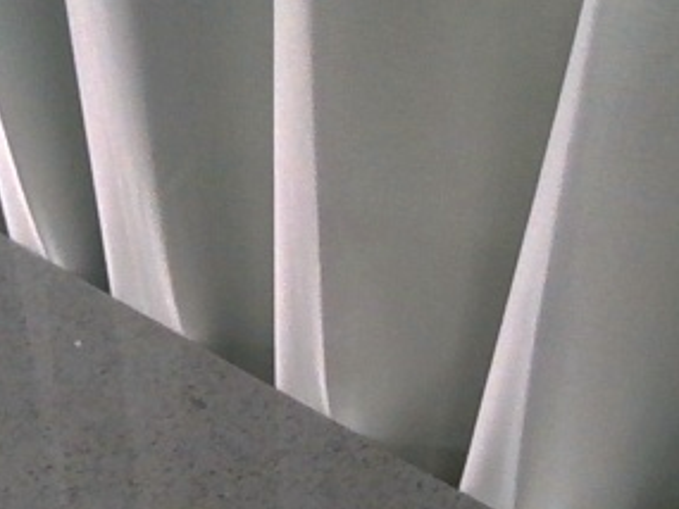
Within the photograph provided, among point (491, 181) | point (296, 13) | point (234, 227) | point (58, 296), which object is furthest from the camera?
point (58, 296)

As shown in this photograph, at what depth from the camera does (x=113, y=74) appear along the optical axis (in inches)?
20.84

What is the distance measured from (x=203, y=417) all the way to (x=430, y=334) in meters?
0.153

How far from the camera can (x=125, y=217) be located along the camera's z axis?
0.600 metres

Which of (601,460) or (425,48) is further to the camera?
(601,460)

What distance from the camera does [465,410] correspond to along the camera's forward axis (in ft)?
1.719

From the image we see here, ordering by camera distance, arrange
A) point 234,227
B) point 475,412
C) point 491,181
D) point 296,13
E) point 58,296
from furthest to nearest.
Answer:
point 58,296
point 234,227
point 475,412
point 491,181
point 296,13

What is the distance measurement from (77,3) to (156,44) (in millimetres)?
52

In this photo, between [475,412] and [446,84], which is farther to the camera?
[475,412]

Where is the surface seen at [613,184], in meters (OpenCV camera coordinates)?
(0.104, -0.026, 0.362)

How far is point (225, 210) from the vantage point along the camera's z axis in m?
0.564

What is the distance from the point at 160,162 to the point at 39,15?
125 millimetres

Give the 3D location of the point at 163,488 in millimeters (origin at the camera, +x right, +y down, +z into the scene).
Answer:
(-99, 132, 524)

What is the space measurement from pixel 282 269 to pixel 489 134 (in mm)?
146

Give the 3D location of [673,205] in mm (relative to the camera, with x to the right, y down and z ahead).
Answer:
(129, -19, 369)

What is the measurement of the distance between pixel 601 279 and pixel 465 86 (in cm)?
10.6

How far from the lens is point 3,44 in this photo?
1.943 feet

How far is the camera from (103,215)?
618mm

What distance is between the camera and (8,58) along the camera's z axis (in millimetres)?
598

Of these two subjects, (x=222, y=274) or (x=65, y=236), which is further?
(x=65, y=236)

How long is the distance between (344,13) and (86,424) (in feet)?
0.973

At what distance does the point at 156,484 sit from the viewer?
528 mm

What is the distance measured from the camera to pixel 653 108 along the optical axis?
1.119 ft
